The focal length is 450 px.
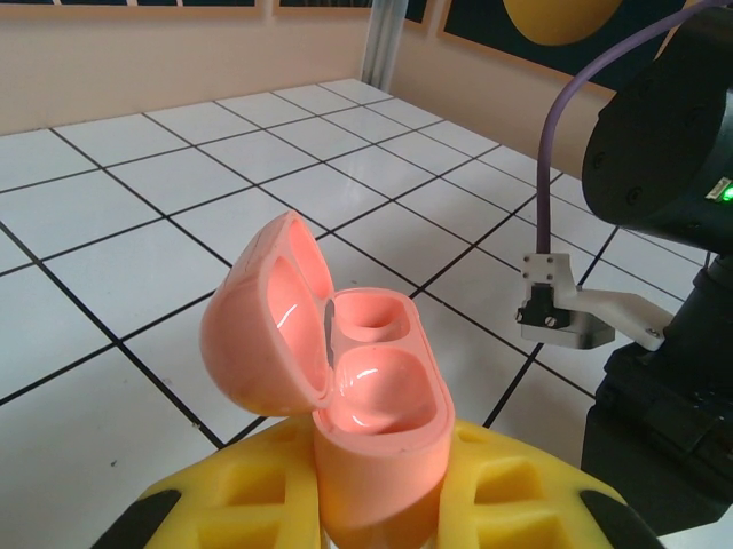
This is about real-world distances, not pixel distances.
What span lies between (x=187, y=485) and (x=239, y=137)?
0.516 m

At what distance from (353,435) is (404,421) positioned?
12 mm

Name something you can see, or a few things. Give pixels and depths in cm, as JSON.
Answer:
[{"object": "charging case", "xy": [372, 429], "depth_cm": 6.9}]

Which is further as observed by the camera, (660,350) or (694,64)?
(660,350)

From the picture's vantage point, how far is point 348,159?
538mm

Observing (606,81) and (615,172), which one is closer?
(615,172)

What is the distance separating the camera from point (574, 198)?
57.9cm

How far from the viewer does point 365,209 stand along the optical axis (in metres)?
0.455

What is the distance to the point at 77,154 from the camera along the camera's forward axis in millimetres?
429

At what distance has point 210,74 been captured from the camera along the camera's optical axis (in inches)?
22.60

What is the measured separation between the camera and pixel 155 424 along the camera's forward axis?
240 mm

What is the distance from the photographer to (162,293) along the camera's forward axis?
314mm

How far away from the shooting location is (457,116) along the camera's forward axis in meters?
0.771

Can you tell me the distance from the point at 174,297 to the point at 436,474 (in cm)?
28.7

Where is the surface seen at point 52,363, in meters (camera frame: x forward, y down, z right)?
(0.256, 0.049, -0.178)

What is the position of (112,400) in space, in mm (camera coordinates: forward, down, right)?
(246, 68, -138)

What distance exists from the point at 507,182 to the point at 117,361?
48.5 cm

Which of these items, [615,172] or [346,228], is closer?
[615,172]
